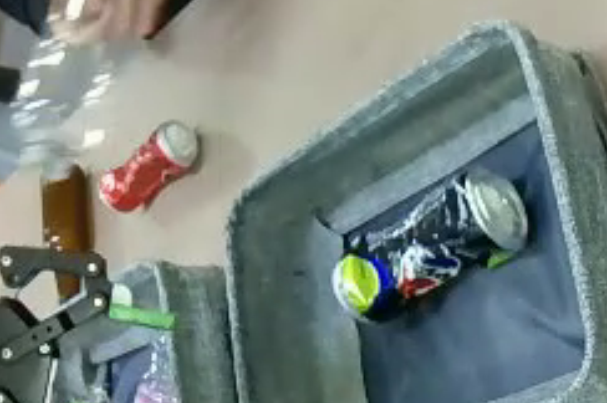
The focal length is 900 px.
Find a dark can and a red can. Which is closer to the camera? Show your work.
Dark can: at (468, 222), depth: about 52.7 cm
Red can: at (170, 152), depth: about 85.4 cm
Depths: 52.7 < 85.4
Closer to the camera: dark can
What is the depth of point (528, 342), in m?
0.53
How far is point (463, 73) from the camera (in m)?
0.53
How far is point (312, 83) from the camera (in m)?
0.76
